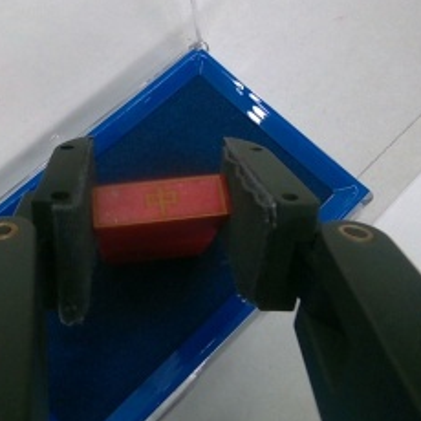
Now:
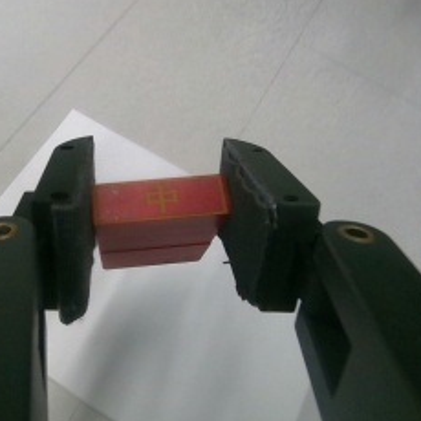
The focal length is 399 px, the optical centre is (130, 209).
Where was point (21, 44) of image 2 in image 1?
[402, 26]
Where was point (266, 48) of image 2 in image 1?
out of view
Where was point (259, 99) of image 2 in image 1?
out of view
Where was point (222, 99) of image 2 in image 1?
out of view
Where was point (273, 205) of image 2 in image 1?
on the gripper
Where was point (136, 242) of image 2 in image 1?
on the gripper
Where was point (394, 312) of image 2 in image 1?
on the gripper
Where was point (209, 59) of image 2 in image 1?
out of view
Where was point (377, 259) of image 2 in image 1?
on the gripper
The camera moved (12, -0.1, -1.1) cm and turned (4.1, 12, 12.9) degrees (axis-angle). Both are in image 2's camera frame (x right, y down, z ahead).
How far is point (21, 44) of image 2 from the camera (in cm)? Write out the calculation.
Same point in image 1: (402, 26)
Lens distortion: small
With the camera's turn undone = (402, 26) rotated by (-4.1, -12, -12.9) degrees = (251, 35)
Shift in x = 251 - 21 = 230 px
Pixels from centre = 251 - 130 = 121 px
Depth = (focal length * move right - pixels from centre * move ahead) / shift = (399 * 12 - 121 * (-1.1)) / 230 = (4788 - (-133.1)) / 230 = 4921.1 / 230 = 21.4 cm
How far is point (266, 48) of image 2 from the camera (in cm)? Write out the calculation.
Same point in image 1: out of view, so can't triangulate
Depth by eye ~ 22.7 cm
